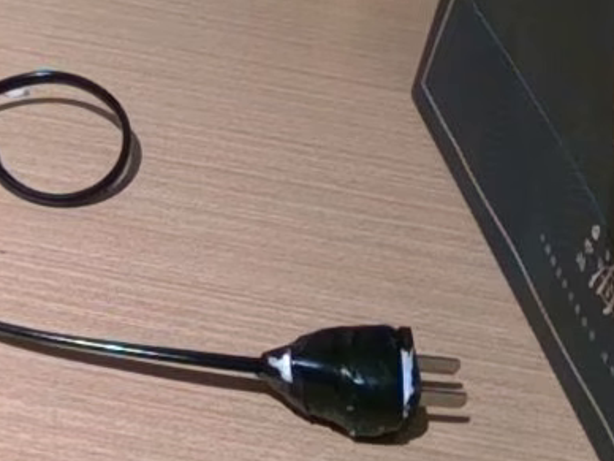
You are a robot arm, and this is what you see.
Of the two, the spot at pixel (344, 377) and the spot at pixel (272, 133), the farther is the spot at pixel (272, 133).
From the lens, the spot at pixel (575, 377) is about 33.5 cm away.
When the spot at pixel (377, 433) and the spot at pixel (78, 75) are compared by camera distance, the farther is the spot at pixel (78, 75).
Along the camera's viewing axis, the spot at pixel (431, 312) is 35.7 cm out.
The direct distance between the spot at pixel (377, 433) and the spot at pixel (272, 133) works out to 14.7 cm.
The spot at pixel (30, 238) sits 34.4 cm from the camera.
